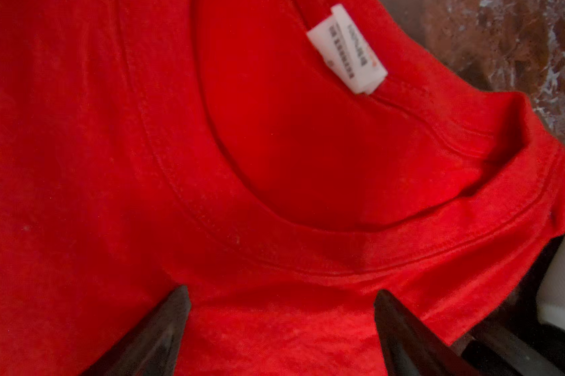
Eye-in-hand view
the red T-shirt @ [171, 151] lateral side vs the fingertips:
Left.
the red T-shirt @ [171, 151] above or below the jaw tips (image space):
Above.
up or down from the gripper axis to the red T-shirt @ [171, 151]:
Up.
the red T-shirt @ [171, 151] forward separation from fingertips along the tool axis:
0.021 metres.
